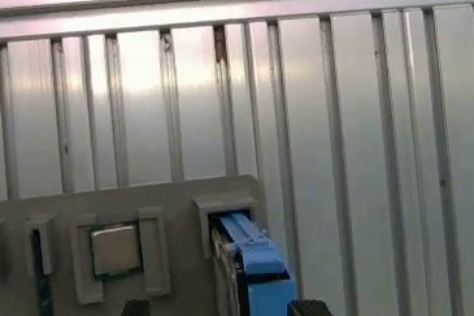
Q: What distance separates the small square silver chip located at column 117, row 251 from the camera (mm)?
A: ~357 mm.
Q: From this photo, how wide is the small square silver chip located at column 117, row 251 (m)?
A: ~0.032 m.
